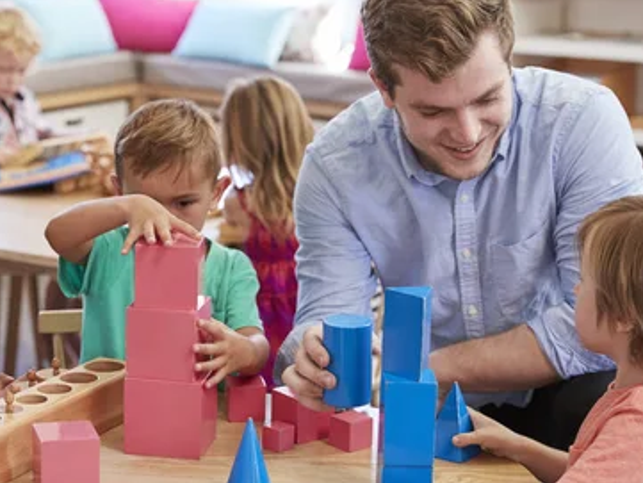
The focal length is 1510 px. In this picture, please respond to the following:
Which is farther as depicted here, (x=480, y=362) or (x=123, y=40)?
(x=123, y=40)

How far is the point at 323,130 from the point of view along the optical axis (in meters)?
2.29

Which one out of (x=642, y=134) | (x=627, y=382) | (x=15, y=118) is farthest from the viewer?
(x=642, y=134)

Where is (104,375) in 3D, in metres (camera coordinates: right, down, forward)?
(-0.29, 0.18, 1.98)

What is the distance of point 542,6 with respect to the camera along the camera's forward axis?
5.72 meters

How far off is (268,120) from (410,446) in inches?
60.5

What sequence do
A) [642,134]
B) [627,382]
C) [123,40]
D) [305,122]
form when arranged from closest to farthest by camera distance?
[627,382], [305,122], [642,134], [123,40]

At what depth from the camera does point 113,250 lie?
91.3 inches

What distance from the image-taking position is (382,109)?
2269 mm

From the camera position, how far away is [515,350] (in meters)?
2.15

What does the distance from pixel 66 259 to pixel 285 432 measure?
560 millimetres

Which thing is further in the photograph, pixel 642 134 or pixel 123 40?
pixel 123 40

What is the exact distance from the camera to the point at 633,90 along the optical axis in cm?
577

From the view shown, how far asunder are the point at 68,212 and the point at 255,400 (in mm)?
380

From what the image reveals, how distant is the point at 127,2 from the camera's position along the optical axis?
22.1ft

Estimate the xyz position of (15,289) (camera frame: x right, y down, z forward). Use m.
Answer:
(-0.80, 0.13, 3.89)

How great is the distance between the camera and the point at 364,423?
6.31ft

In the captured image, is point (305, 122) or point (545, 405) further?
point (305, 122)

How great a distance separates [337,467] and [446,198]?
53 cm

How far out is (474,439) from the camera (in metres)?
1.86

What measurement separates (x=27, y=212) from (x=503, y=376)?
1.54m

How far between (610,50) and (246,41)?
5.46ft

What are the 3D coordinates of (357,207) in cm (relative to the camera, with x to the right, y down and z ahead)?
(5, -5, 225)
